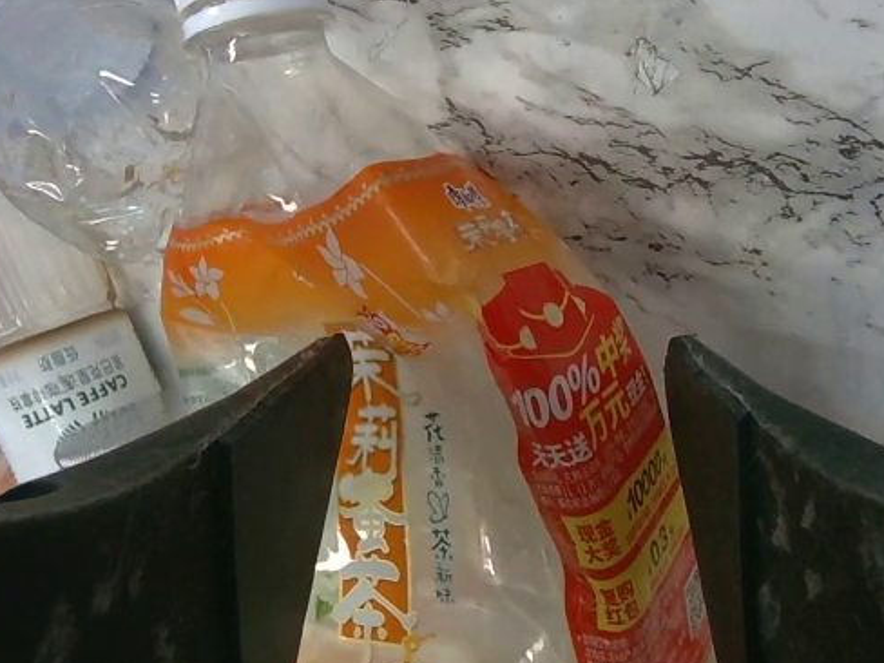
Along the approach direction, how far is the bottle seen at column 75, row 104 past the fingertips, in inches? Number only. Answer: 2.4
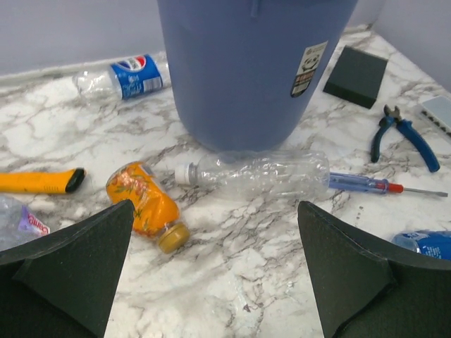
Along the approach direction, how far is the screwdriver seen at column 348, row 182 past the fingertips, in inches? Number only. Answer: 6.9
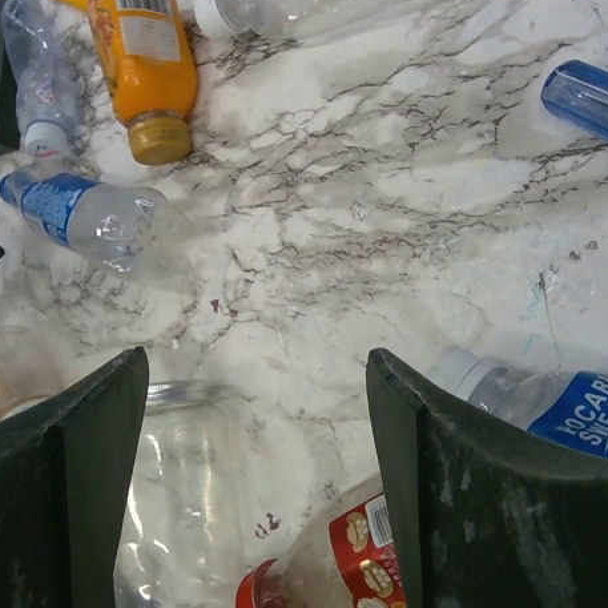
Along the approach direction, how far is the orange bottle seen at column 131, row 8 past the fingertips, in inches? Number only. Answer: 10.7
